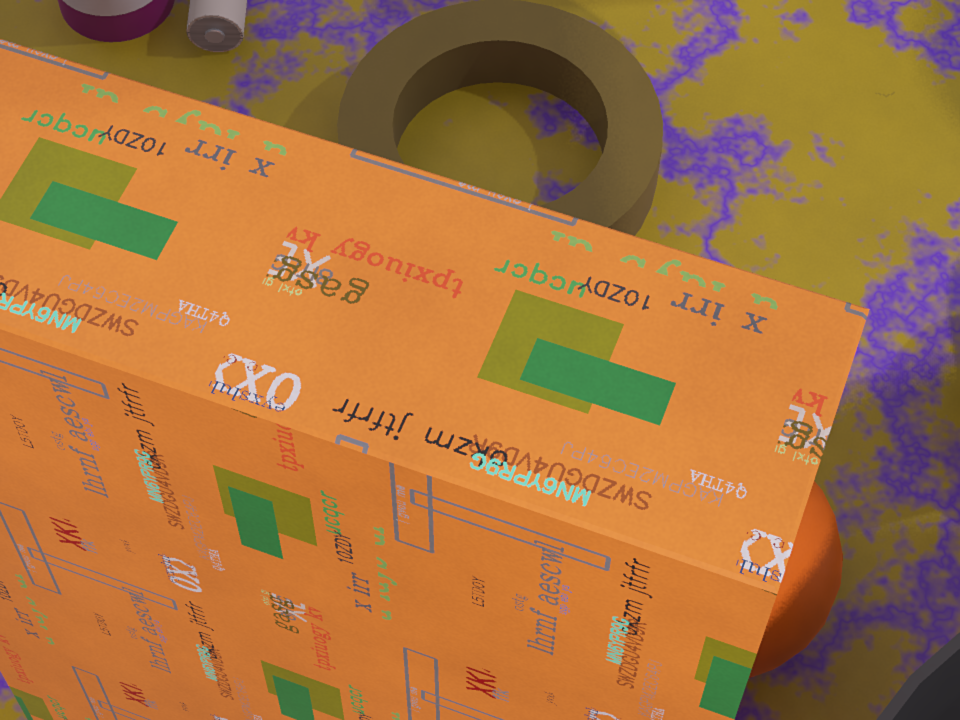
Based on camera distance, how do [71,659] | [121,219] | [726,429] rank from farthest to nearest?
[71,659], [121,219], [726,429]

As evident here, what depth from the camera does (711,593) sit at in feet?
1.043

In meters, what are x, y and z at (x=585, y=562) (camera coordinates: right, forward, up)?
(0.018, 0.326, -0.035)

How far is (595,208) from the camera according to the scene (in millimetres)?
654

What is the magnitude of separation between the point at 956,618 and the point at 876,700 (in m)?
0.039

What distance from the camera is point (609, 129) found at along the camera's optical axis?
0.672 m

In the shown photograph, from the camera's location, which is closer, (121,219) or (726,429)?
(726,429)

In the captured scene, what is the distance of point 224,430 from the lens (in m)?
0.335

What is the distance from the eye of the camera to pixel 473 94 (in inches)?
27.95

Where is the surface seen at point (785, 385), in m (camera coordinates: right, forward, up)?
(0.053, 0.329, -0.004)

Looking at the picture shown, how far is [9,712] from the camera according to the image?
58.5 cm

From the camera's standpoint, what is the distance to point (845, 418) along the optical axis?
2.100 feet

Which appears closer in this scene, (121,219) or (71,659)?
(121,219)

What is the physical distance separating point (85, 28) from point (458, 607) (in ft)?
1.378

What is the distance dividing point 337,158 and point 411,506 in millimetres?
67

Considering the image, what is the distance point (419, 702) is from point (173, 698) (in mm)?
91

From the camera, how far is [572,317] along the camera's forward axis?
33.5 centimetres

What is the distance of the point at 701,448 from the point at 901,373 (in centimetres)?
34.4

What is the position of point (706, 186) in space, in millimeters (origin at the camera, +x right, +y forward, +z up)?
(82, 689, 63)

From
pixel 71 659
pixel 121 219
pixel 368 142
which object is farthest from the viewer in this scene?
pixel 368 142

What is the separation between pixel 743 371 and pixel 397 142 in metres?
0.382

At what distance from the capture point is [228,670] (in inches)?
17.53
